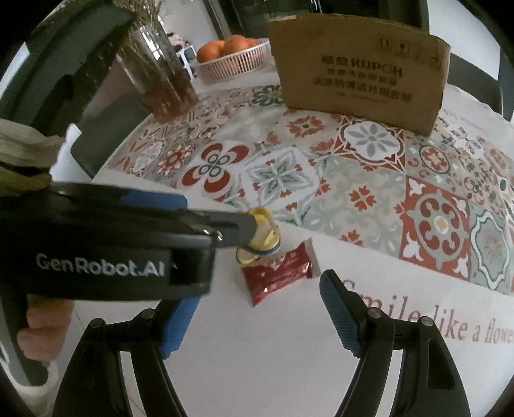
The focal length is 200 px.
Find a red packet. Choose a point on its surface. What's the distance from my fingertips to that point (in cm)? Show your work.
Where the fingertips would meet: pixel (261, 275), depth ≈ 12.9 cm
Red packet: pixel (278, 276), depth ≈ 14.1 cm
Forward = object depth - fingertip depth = 14.1 - 12.9 = 1.2 cm
Right of the fingertips ≈ 1.2 cm
Down from the fingertips ≈ 0.4 cm
Straight-line distance = √(forward² + right² + down²) = √(1.2² + 1.2² + 0.4²) = 1.7 cm
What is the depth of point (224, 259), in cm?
17.9
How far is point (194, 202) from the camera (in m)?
0.228
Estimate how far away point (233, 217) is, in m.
0.100
